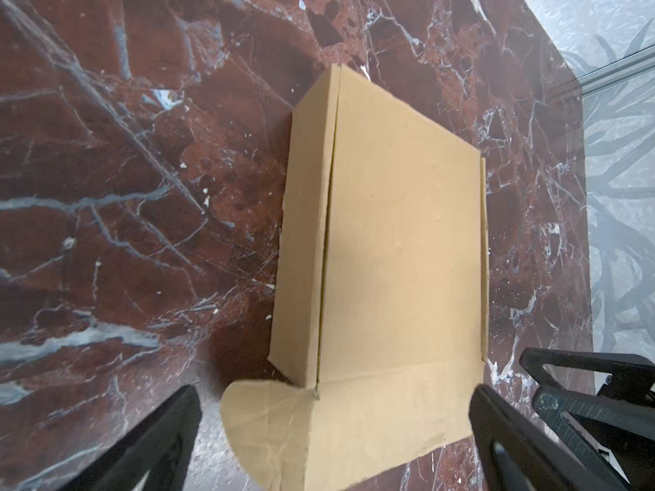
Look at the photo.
From the look of it, point (x=94, y=374) is 5 inches from the camera.
The depth of point (x=351, y=43) is 9 inches.
Measured from the camera, the farther of point (x=434, y=128) and point (x=103, y=77) is point (x=434, y=128).
In this image, the depth of point (x=57, y=210) is roughly 5 inches.
The distance separating point (x=434, y=128) and point (x=59, y=86) is roughly 8 inches.
Along the camera's viewing axis, point (x=159, y=323) is 5 inches out.
From the look of it, point (x=59, y=86) is 5 inches from the camera.
The direct distance between point (x=94, y=374) and point (x=57, y=210) works out to 3 inches.
